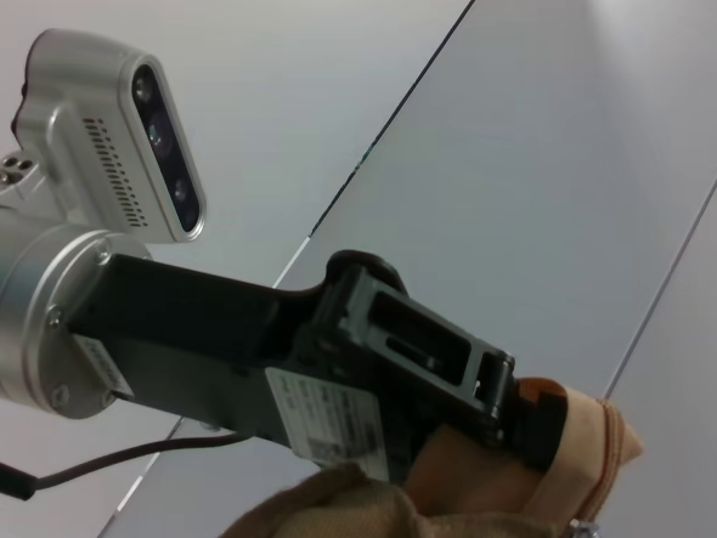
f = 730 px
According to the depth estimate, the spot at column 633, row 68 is 0.701 metres from the camera.
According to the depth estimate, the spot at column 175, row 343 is 0.225 metres from the camera.
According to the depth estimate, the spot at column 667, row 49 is 0.695 metres from the camera.
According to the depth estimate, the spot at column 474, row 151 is 0.750 metres from the camera.
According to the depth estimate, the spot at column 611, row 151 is 0.659 metres from the camera.
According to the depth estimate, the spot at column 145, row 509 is 0.743 metres from the camera.
